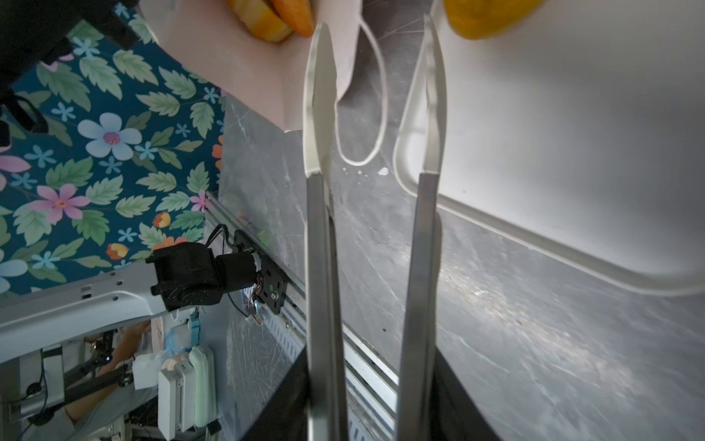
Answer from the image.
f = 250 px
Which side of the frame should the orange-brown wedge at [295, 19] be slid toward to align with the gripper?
Right
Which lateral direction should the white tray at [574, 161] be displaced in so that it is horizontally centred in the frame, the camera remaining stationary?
Left
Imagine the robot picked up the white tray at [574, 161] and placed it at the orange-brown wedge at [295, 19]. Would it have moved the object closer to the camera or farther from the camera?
Farther
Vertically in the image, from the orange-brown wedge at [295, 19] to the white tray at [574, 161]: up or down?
Down
